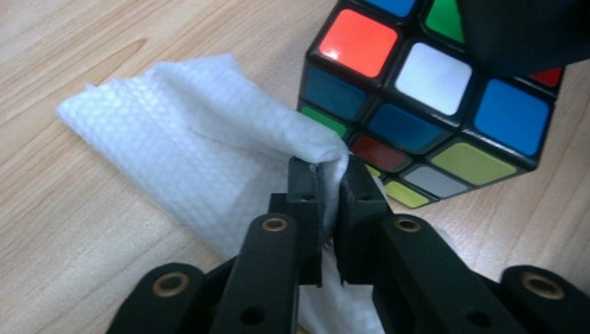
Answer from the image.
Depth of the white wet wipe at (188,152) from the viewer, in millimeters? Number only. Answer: 101
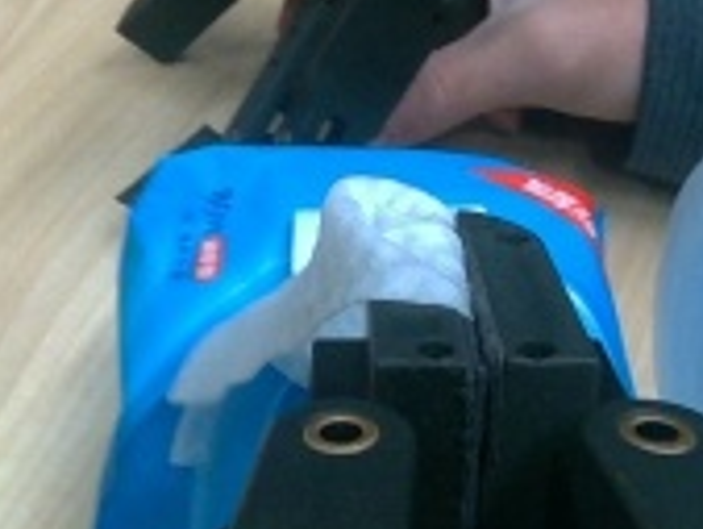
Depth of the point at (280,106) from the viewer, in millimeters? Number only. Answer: 240
